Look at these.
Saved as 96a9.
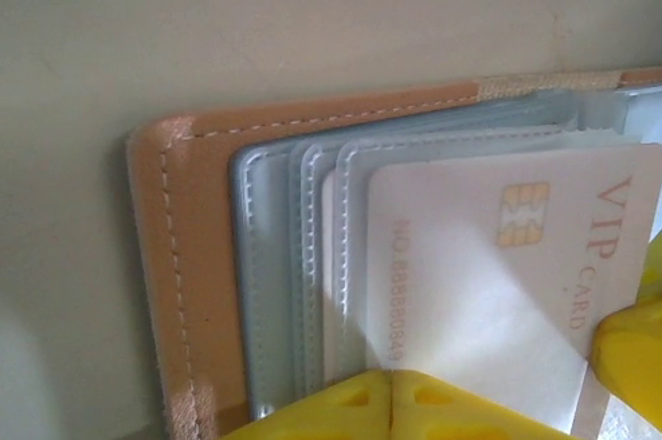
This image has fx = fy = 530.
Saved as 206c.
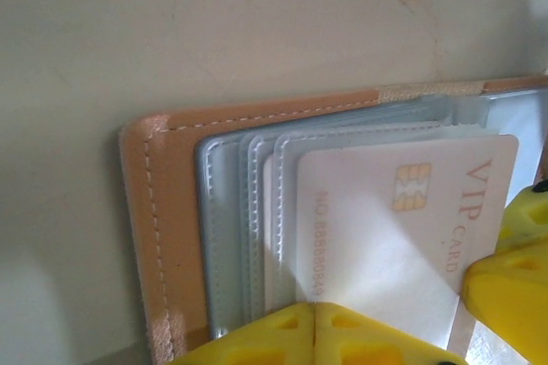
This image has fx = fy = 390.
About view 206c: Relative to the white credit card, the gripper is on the left.
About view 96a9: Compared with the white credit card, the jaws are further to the left in the image.
